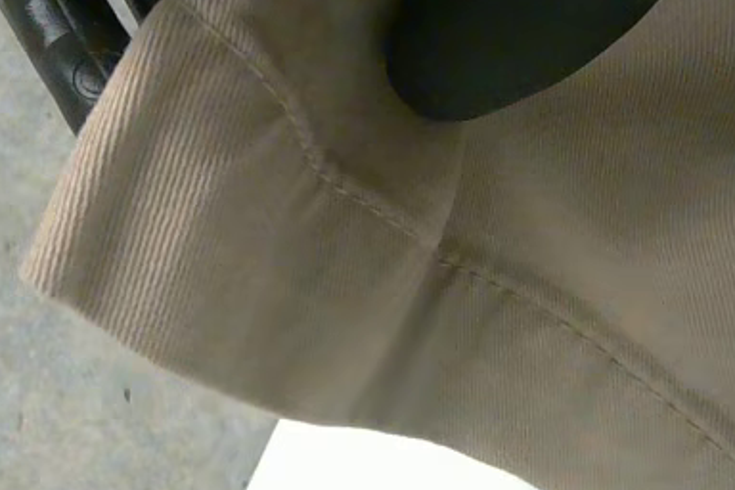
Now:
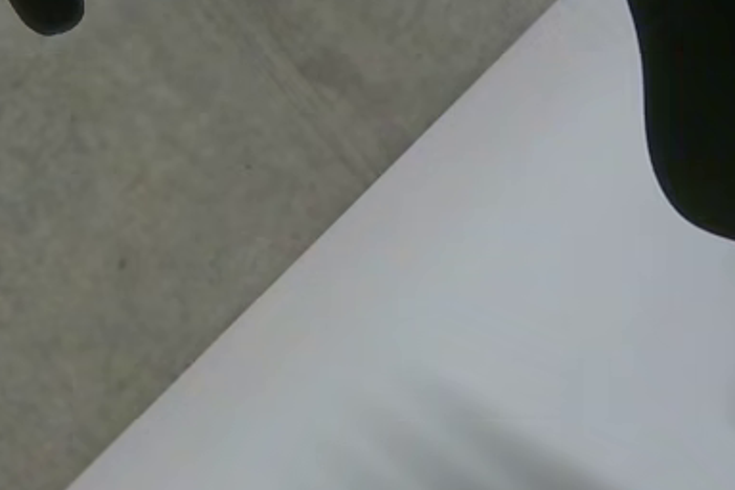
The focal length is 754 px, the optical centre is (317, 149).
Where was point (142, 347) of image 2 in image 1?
[184, 483]
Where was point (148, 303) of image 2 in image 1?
[172, 428]
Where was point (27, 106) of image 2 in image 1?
out of view
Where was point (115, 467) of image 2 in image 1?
out of view
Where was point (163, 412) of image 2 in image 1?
out of view
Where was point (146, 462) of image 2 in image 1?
out of view
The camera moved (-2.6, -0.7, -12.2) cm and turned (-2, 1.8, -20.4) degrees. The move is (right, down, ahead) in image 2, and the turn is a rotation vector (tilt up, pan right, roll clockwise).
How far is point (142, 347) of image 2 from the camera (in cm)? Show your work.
Match in image 1: (184, 483)
Lens distortion: small
Without the rotation = (184, 483) rotated by (2, -1.8, 20.4) degrees = (59, 384)
Shift in x = 59 − 142 = -83 px
Pixels from centre = 59 − 317 = -258 px
Depth = (focal length × move right − pixels from centre × move ahead) ÷ shift = (754 × (-2.6) − (-258) × (-12.2)) ÷ (-83) = (-1960.4 − 3147.6) ÷ (-83) = -5108 ÷ (-83) = 61.5 cm
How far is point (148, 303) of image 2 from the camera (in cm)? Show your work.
Match in image 1: (172, 428)
Lens distortion: small
Without the rotation = (172, 428) rotated by (2, -1.8, 20.4) degrees = (66, 330)
Shift in x = 66 − 148 = -82 px
Pixels from centre = 66 − 317 = -251 px
Depth = (focal length × move right − pixels from centre × move ahead) ÷ shift = (754 × (-2.6) − (-251) × (-12.2)) ÷ (-82) = (-1960.4 − 3062.2) ÷ (-82) = -5022.6 ÷ (-82) = 61.3 cm
